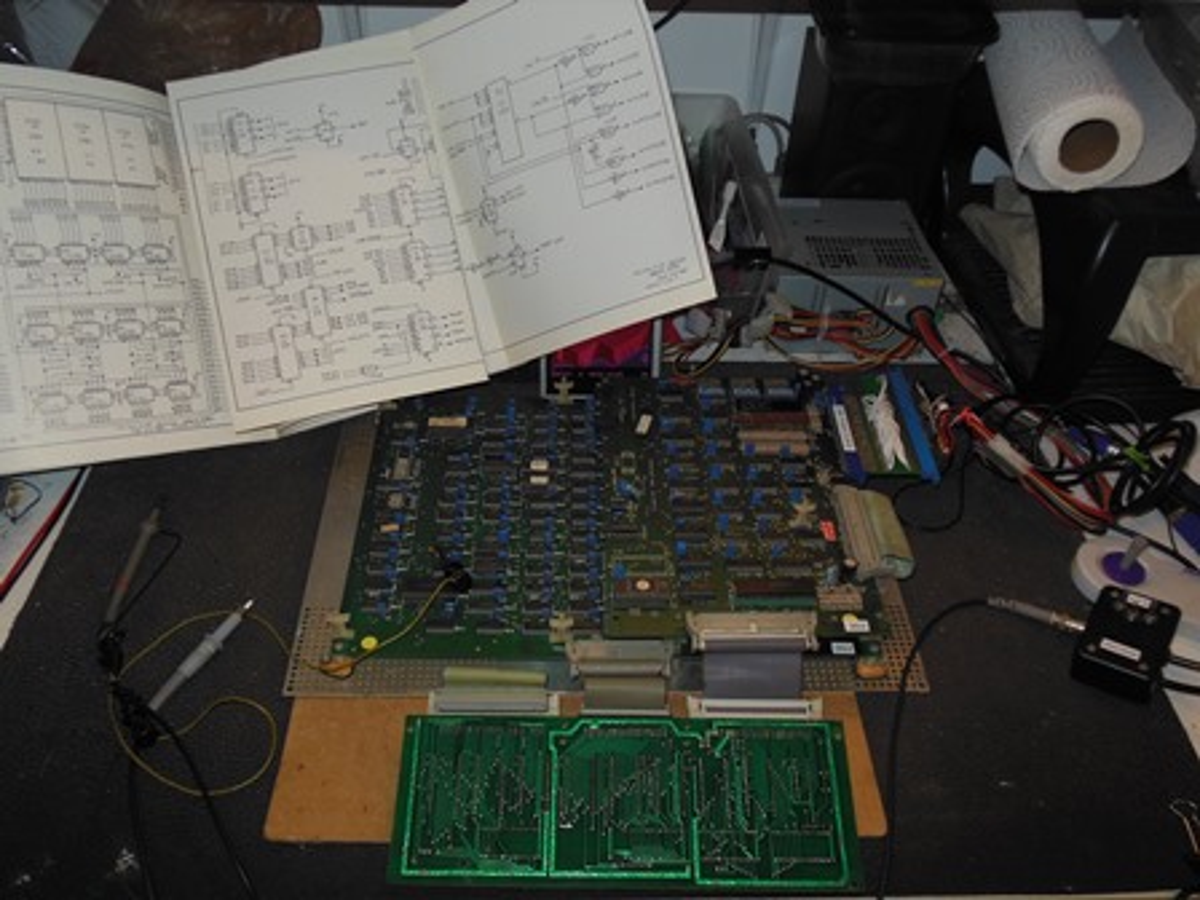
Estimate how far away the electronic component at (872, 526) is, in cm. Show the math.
Opposite edges: (831, 486), (911, 574)
True size ≈ 8.3 cm
Size in pixels = √((911 - 831)² + (574 - 486)²) = 119 px
Focal length ≈ 870 px
Distance = focal length × true size / size in pixels = 870 × 8.3 / 119 = 60.7 cm
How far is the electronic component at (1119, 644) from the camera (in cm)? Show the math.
Opposite edges: (1140, 594), (1106, 691)
True size ≈ 7.1 cm
Size in pixels = √((1140 - 1106)² + (691 - 594)²) = 103 px
Distance = focal length × true size / size in pixels = 870 × 7.1 / 103 = 60.0 cm
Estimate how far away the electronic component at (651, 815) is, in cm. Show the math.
Opposite edges: (395, 803), (854, 809)
True size ≈ 27.3 cm
Size in pixels = √((854 - 395)² + (809 - 803)²) = 459 px
Distance = focal length × true size / size in pixels = 870 × 27.3 / 459 = 51.7 cm
